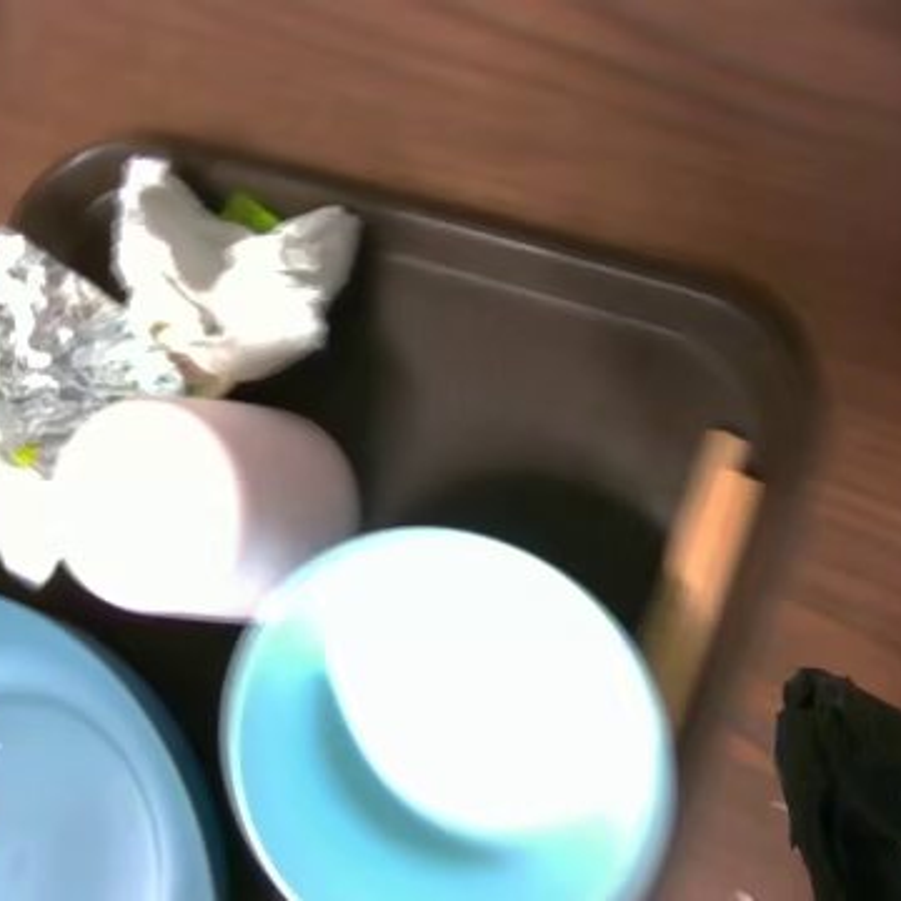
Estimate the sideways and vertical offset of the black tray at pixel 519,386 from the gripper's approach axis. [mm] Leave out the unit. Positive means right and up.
(54, -26)

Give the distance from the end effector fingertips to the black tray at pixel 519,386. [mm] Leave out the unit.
199

